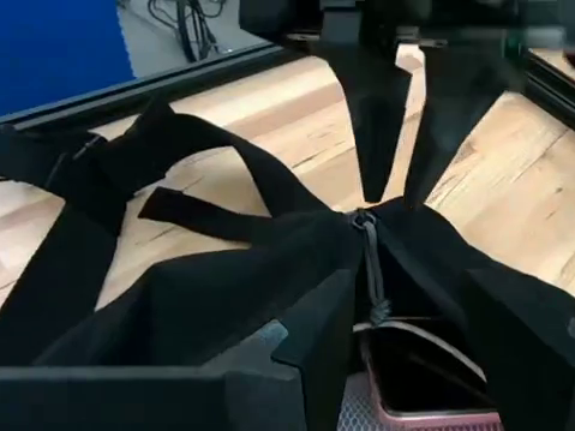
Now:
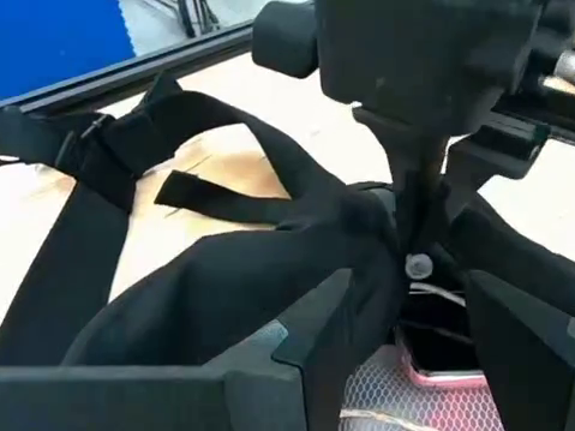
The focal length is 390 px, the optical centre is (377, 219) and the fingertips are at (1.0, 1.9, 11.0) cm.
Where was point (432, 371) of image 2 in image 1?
[401, 412]
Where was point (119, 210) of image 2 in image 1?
[107, 231]
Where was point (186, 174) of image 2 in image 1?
[171, 190]
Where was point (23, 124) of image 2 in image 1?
[15, 144]
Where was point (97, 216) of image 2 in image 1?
[84, 237]
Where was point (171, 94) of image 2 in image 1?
[163, 116]
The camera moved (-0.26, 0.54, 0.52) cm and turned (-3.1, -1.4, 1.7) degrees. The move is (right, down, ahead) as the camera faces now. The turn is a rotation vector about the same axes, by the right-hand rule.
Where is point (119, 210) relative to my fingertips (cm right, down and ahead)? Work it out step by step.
Match in image 1: (107, 231)
Lens distortion: small
Without the rotation = (107, 231) rotated by (3.1, 1.4, -1.7) degrees = (121, 218)
Parallax in y = 218 - 210 = 8 px, too small to triangulate
Depth ≈ 26.2 cm
Right of the camera ≈ -17.6 cm
Down from the camera ≈ -0.6 cm
Offset = (right, down, depth) - fingertips = (-17.6, -0.6, 26.2) - (1.0, 1.9, 11.0) = (-18.6, -2.5, 15.2) cm
If I closed now, would that point be between the fingertips? no
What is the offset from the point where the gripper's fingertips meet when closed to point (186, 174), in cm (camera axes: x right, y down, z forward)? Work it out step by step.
Match in image 1: (171, 190)
Lens distortion: small
Without the rotation = (171, 190) rotated by (3.1, 1.4, -1.7) degrees = (181, 175)
Parallax in x = 181 - 186 = -5 px, too small to triangulate
Depth ≈ 29.5 cm
Right of the camera ≈ -14.6 cm
Down from the camera ≈ -3.4 cm
Offset = (right, down, depth) - fingertips = (-14.6, -3.4, 29.5) - (1.0, 1.9, 11.0) = (-15.6, -5.3, 18.5) cm
If I closed now, would that point be between the fingertips? no
